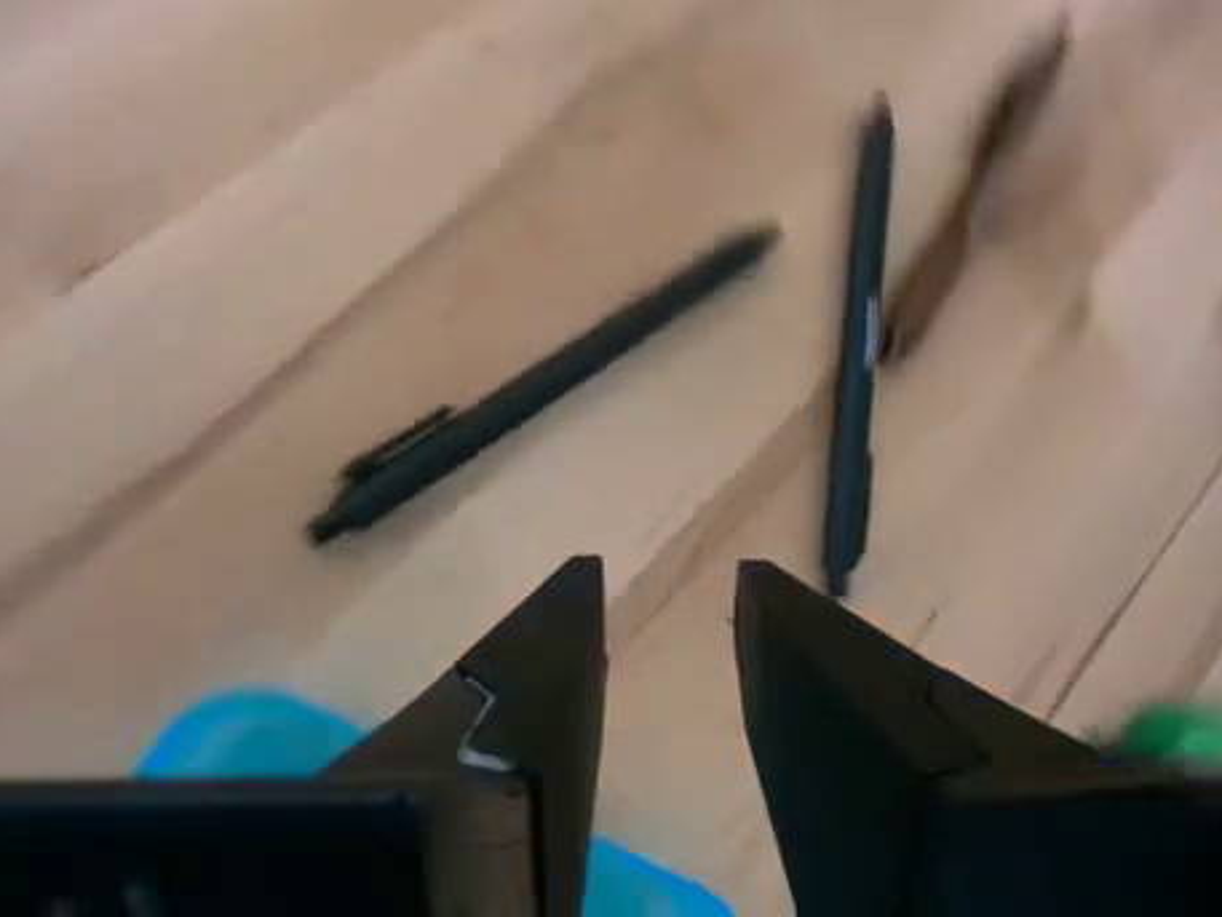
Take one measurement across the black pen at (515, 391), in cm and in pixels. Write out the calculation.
True size ≈ 15.1 cm
Opposite edges: (308, 527), (769, 225)
Size in the image = √((769 − 308)² + (527 − 225)²) = 551 px
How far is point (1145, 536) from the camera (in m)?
0.298
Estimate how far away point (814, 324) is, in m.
0.256
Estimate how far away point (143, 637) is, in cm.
18.8
